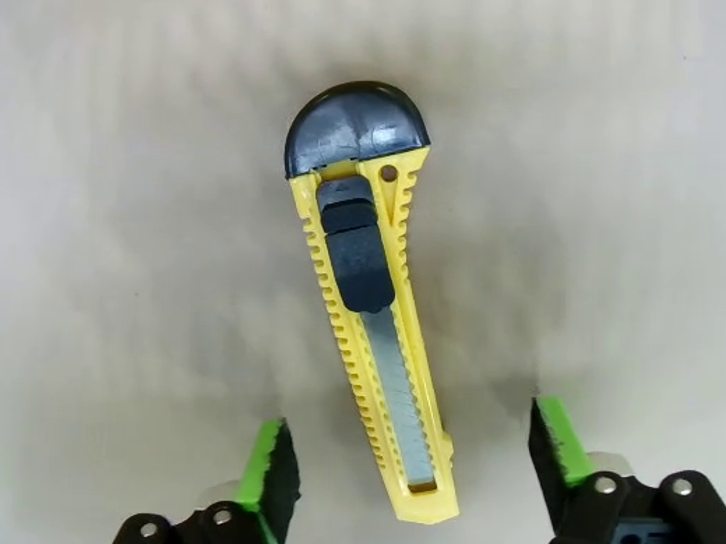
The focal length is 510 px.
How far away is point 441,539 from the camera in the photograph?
0.18 meters

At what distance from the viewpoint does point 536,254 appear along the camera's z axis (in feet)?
0.45

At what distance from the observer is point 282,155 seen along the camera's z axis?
0.13 meters

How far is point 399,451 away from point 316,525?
5.8cm

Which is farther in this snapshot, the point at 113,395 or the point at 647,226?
the point at 113,395

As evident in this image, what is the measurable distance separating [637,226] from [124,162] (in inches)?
5.99

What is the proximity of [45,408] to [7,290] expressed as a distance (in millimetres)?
52

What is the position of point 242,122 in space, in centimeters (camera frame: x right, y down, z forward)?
(-3.3, -4.1, 13.1)

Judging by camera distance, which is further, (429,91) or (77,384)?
(77,384)

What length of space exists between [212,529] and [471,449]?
9.8 centimetres

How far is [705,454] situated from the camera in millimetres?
158

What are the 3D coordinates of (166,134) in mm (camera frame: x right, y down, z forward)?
(-56, -39, 134)

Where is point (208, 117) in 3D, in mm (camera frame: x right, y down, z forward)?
(-43, -43, 131)

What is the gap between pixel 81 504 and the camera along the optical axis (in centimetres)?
19.3

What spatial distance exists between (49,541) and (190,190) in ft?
0.73

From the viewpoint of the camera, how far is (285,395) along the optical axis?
16.0 cm

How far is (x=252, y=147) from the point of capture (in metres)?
0.13

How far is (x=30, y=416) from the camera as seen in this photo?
177mm

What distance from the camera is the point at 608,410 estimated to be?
153mm

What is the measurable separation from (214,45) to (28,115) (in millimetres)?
70

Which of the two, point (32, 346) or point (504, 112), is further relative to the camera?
point (32, 346)
